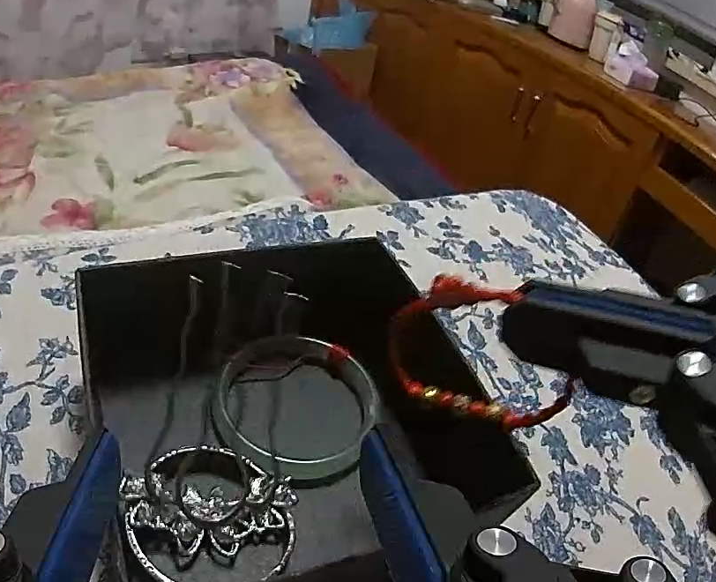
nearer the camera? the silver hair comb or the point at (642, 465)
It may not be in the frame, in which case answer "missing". The silver hair comb is closest.
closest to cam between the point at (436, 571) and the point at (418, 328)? It looks like the point at (436, 571) is nearer.
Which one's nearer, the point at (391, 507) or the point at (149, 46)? The point at (391, 507) sits closer.
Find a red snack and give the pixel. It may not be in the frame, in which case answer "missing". missing
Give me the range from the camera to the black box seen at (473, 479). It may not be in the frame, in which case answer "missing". The camera is 0.188 metres from the black box seen at (473, 479).
